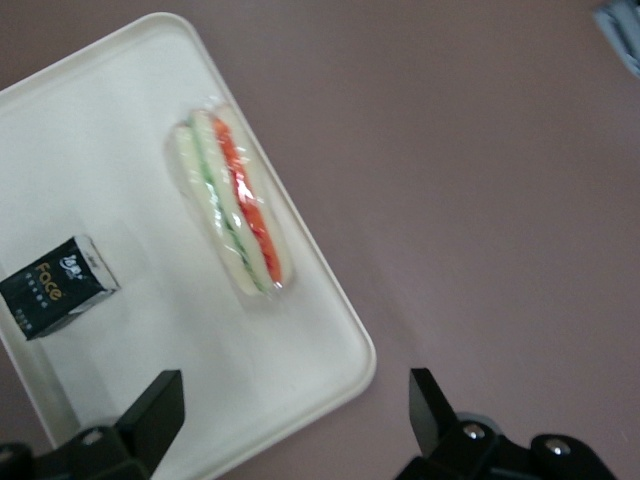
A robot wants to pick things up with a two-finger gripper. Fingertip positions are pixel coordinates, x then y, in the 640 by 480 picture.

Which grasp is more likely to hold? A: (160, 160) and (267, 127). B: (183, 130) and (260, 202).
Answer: A

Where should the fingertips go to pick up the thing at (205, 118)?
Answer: [[178, 194], [272, 160]]

